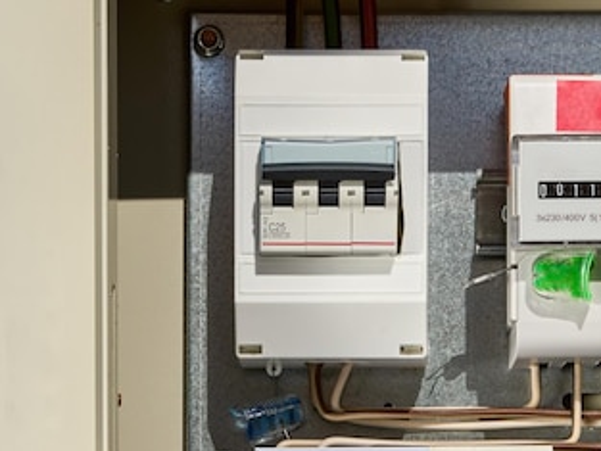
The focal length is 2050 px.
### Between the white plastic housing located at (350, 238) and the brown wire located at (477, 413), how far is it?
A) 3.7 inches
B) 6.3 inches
A

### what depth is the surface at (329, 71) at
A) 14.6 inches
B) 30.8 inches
B

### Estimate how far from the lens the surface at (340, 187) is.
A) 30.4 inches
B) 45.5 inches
A

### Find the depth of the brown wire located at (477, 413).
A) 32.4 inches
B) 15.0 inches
A

